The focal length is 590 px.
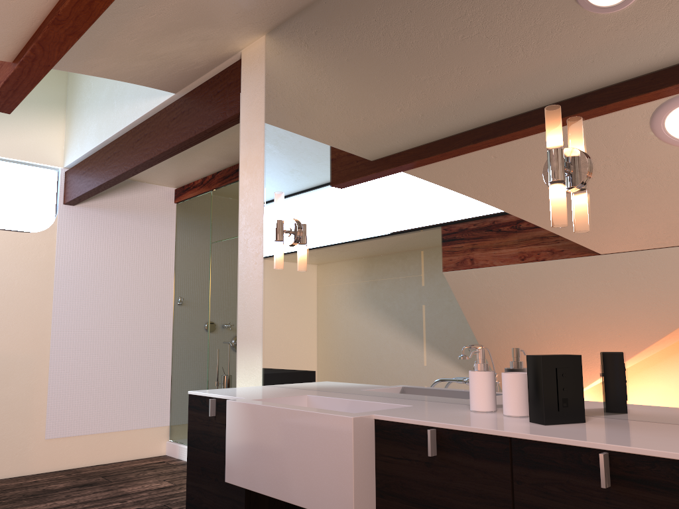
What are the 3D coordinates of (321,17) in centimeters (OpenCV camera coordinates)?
(-8, -112, 254)

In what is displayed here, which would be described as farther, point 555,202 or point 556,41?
point 556,41

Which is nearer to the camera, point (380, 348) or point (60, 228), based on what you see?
point (380, 348)

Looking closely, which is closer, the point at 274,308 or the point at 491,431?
the point at 491,431

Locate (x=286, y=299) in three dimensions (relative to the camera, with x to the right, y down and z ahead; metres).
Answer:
(-0.23, 0.09, 2.51)

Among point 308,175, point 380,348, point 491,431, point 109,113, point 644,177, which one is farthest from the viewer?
point 109,113

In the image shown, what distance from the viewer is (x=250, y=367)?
8.85 feet

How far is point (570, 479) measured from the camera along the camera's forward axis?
3.89ft

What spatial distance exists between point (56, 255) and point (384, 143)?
3737mm

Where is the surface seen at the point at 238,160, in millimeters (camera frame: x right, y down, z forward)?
(-833, -971, 4838)

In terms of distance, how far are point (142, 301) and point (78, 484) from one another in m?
1.66

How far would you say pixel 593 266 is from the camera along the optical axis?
154 centimetres

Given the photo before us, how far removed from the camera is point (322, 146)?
2427 mm

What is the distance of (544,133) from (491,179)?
0.20 metres

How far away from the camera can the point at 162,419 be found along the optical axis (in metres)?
5.41

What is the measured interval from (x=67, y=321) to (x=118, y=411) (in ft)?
2.96

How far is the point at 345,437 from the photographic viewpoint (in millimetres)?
1554

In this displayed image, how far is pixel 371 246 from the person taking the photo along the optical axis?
216cm

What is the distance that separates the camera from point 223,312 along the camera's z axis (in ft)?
16.0

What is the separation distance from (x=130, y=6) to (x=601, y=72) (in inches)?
60.6

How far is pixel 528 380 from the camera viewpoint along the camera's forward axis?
4.69ft

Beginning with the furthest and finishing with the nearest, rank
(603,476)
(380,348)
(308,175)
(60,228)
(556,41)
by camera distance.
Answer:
1. (60,228)
2. (308,175)
3. (380,348)
4. (556,41)
5. (603,476)

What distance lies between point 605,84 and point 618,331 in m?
0.66
